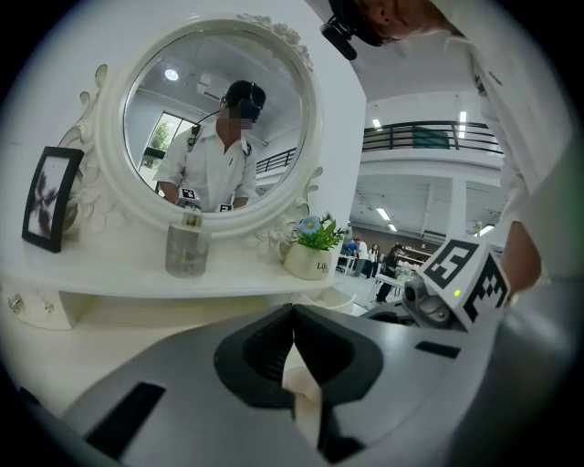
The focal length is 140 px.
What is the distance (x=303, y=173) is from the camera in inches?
14.36

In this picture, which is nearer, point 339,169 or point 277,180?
point 277,180

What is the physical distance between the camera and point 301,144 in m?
0.368

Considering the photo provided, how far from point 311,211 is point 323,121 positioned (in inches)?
11.95

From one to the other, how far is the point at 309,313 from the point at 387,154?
119.96 inches

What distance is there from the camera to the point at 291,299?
0.965 ft

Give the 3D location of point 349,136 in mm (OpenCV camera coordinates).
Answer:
(274, -466, 543)

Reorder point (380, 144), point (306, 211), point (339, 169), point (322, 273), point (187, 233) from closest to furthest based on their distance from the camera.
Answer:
point (187, 233) < point (322, 273) < point (306, 211) < point (339, 169) < point (380, 144)

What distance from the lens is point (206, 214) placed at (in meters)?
0.234

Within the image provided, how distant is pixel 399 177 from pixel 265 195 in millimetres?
2903

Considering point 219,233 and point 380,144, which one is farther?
point 380,144

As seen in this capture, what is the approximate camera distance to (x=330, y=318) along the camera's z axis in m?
0.075

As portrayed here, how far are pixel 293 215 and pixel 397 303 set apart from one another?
310mm

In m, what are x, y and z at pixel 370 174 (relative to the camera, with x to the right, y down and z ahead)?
(1.539, -1.173, 2.351)

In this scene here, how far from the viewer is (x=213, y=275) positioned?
0.689 ft

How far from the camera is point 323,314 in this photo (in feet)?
0.286

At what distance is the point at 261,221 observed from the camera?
31.2 cm

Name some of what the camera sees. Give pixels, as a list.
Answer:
- round mirror (219,127)
